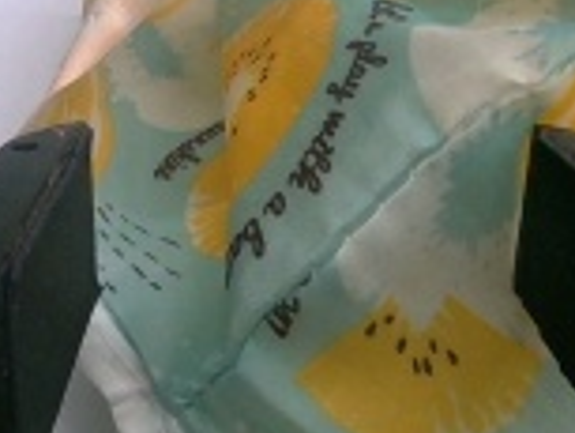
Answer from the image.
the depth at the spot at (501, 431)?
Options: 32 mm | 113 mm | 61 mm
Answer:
113 mm
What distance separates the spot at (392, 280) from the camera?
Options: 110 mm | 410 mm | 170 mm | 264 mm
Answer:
110 mm
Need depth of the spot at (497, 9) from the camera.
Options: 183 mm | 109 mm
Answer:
109 mm
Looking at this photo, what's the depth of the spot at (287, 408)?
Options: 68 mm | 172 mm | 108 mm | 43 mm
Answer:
108 mm
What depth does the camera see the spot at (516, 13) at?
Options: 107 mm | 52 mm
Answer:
107 mm
